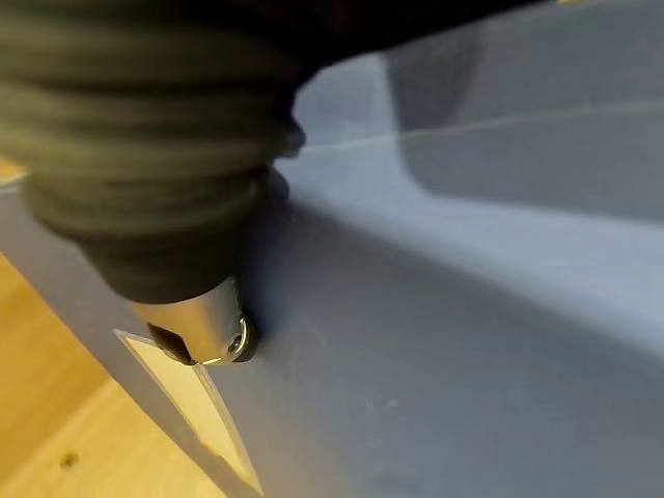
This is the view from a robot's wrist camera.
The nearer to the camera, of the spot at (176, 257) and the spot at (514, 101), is the spot at (514, 101).
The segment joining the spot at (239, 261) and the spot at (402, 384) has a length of 4.7 cm.
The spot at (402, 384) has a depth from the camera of 7.4 cm.
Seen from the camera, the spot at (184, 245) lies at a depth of 6.1 cm.
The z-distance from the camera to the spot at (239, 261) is 7.9 cm.
